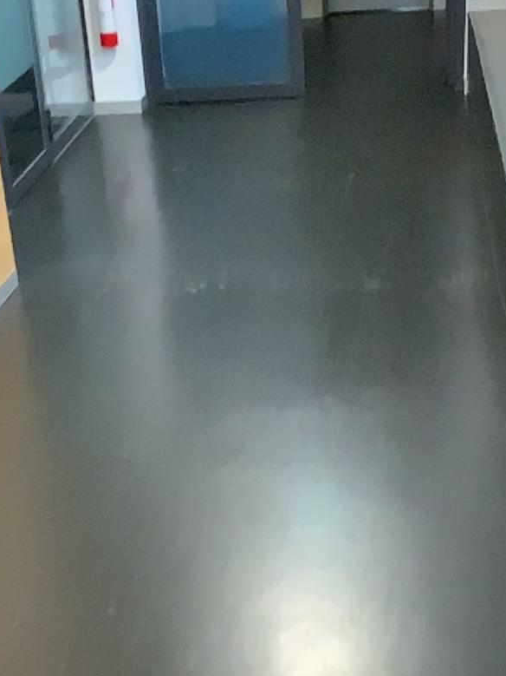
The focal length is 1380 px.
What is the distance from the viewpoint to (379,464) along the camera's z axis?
3.77 meters

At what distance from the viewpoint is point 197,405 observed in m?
4.31

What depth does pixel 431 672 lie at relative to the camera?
2742 millimetres

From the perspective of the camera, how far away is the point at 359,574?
10.4 ft

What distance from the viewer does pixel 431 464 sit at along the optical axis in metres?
3.75
